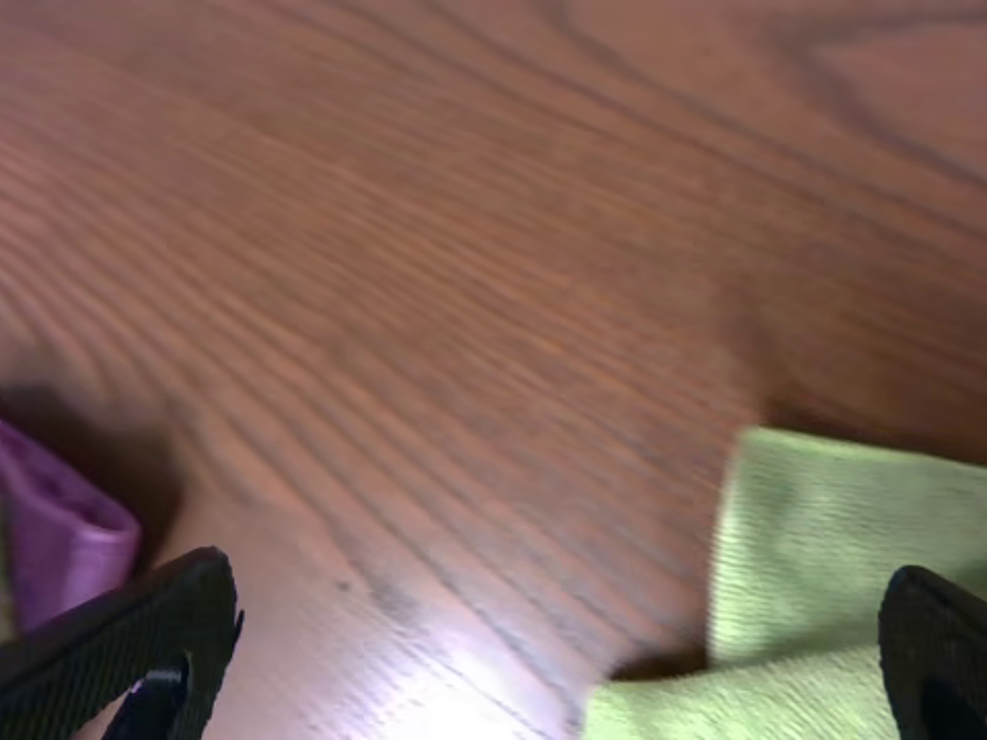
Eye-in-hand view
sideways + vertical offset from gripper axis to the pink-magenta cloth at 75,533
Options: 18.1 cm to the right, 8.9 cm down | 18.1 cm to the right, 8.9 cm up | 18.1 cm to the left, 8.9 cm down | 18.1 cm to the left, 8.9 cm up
18.1 cm to the left, 8.9 cm down
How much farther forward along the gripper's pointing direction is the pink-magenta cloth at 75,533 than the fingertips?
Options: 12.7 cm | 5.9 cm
12.7 cm
